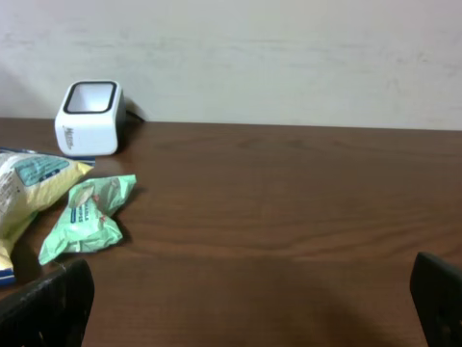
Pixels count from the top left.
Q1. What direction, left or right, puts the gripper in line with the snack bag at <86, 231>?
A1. left

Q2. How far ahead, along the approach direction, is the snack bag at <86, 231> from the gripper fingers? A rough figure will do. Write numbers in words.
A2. one hundred seventy-eight millimetres

